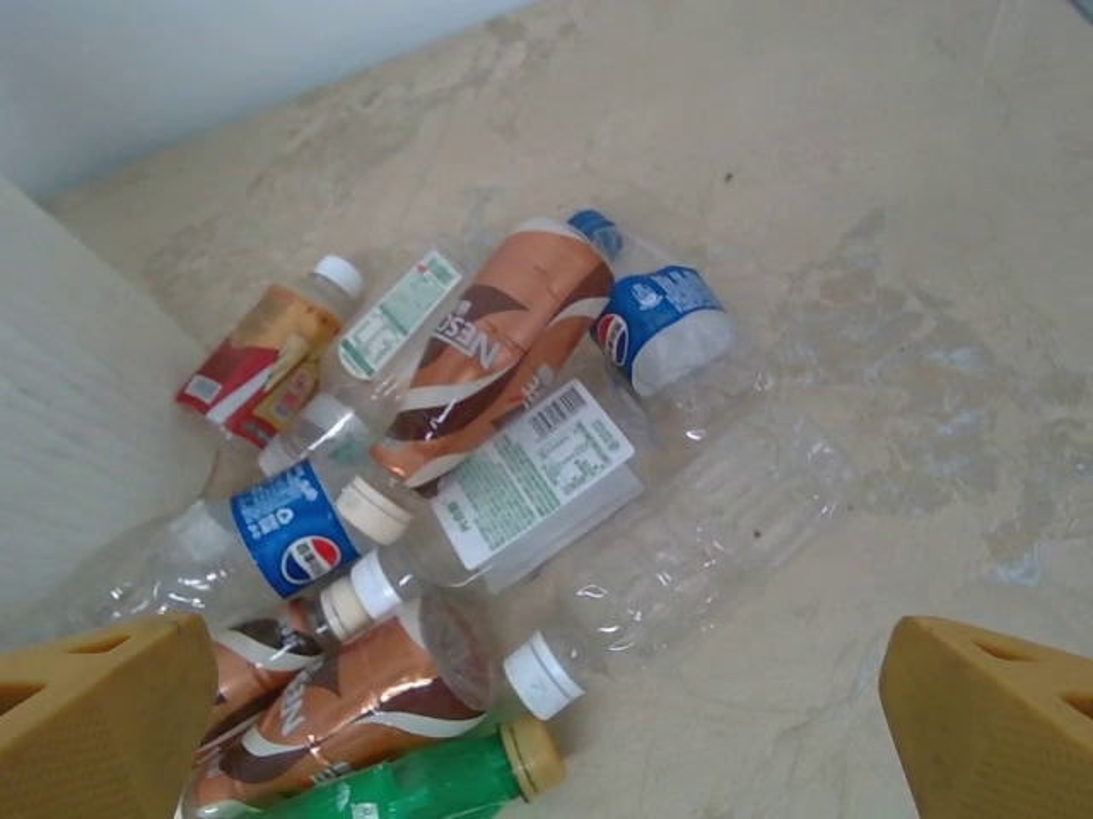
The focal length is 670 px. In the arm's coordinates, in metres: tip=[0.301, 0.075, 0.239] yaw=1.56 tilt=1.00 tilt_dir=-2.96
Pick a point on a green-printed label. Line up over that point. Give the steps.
Green-printed label: pixel (393, 319)
Spot straight below the gripper: (699, 733)
Gap right in the picture ≈ -0.130 m
Gap up in the picture ≈ 0.192 m
Picture right, in the arm's axes = (cos(yaw), sin(yaw)) = (cos(1.56), sin(1.56)) = (0.011, 1.000)
Picture up, in the arm's axes = (-sin(yaw), cos(yaw)) = (-1.000, 0.011)
Move = gap right × picture right + gap up × picture up = -0.130 × (0.011, 1.000) + 0.192 × (-1.000, 0.011) = (-0.193, -0.128) m
Goal = tip + move = (0.301, 0.075) + (-0.193, -0.128) = (0.108, -0.053) m
Distance to move = √((-0.193)² + (-0.128)²) = 0.232 m
Already lined up (within 0.02 m)? 0.232 ≥ 0.02, so no
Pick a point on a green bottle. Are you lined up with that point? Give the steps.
Green bottle: pixel (461, 777)
Spot straight below the gripper: (699, 733)
Gap right in the picture ≈ -0.087 m
Gap up in the picture ≈ -0.017 m
Picture right, in the arm's axes = (cos(yaw), sin(yaw)) = (cos(1.56), sin(1.56)) = (0.011, 1.000)
Picture up, in the arm's axes = (-sin(yaw), cos(yaw)) = (-1.000, 0.011)
Move = gap right × picture right + gap up × picture up = -0.087 × (0.011, 1.000) + (-0.017) × (-1.000, 0.011) = (0.016, -0.087) m
Goal = tip + move = (0.301, 0.075) + (0.016, -0.087) = (0.317, -0.012) m
Distance to move = √(0.016² + (-0.087)²) = 0.088 m
Lined up (within 0.02 m)? 0.088 ≥ 0.02, so no
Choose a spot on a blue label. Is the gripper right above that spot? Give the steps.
Blue label: pixel (298, 541)
Spot straight below the gripper: (699, 733)
Gap right in the picture ≈ -0.170 m
Gap up in the picture ≈ 0.078 m
Picture right, in the arm's axes = (cos(yaw), sin(yaw)) = (cos(1.56), sin(1.56)) = (0.011, 1.000)
Picture up, in the arm's axes = (-sin(yaw), cos(yaw)) = (-1.000, 0.011)
Move = gap right × picture right + gap up × picture up = -0.170 × (0.011, 1.000) + 0.078 × (-1.000, 0.011) = (-0.080, -0.169) m
Goal = tip + move = (0.301, 0.075) + (-0.080, -0.169) = (0.221, -0.094) m
Distance to move = √((-0.080)² + (-0.169)²) = 0.187 m
Lined up (within 0.02 m)? 0.187 ≥ 0.02, so no
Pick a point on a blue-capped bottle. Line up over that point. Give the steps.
Blue-capped bottle: pixel (666, 328)
Spot straight below the gripper: (699, 733)
Gap right in the picture ≈ 0.007 m (measured in the arm's xy plane; from this camera angle, the point appears left of the landing spot)
Gap up in the picture ≈ 0.171 m
Picture right, in the arm's axes = (cos(yaw), sin(yaw)) = (cos(1.56), sin(1.56)) = (0.011, 1.000)
Picture up, in the arm's axes = (-sin(yaw), cos(yaw)) = (-1.000, 0.011)
Move = gap right × picture right + gap up × picture up = 0.007 × (0.011, 1.000) + 0.171 × (-1.000, 0.011) = (-0.171, 0.009) m
Goal = tip + move = (0.301, 0.075) + (-0.171, 0.009) = (0.130, 0.084) m
Distance to move = √((-0.171)² + 0.009²) = 0.171 m
Already lined up (within 0.02 m)? 0.171 ≥ 0.02, so no
